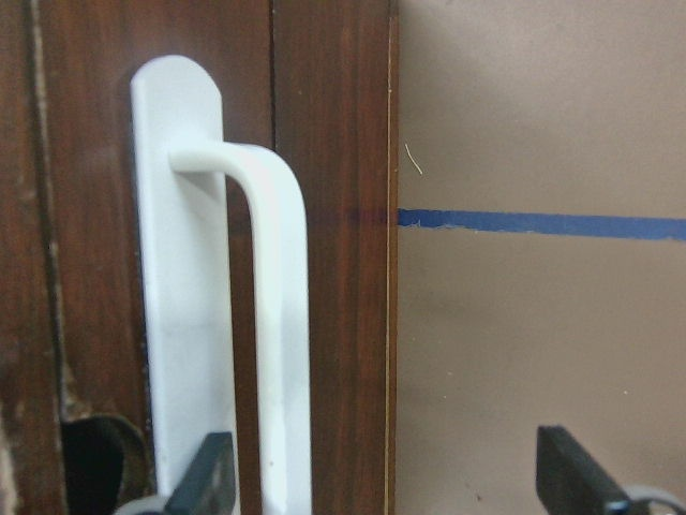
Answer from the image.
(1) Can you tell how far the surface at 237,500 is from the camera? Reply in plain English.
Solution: The camera sees the surface at 237,500 at a depth of 15.6cm.
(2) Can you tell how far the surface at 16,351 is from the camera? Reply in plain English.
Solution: The camera sees the surface at 16,351 at a depth of 9.7cm.
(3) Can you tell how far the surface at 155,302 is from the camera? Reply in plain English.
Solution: The camera sees the surface at 155,302 at a depth of 12.3cm.
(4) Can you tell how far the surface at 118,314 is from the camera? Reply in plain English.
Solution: The camera sees the surface at 118,314 at a depth of 11.7cm.
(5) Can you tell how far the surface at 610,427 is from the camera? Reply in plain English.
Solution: The camera sees the surface at 610,427 at a depth of 23.7cm.
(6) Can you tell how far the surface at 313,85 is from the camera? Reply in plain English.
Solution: The camera sees the surface at 313,85 at a depth of 19.0cm.
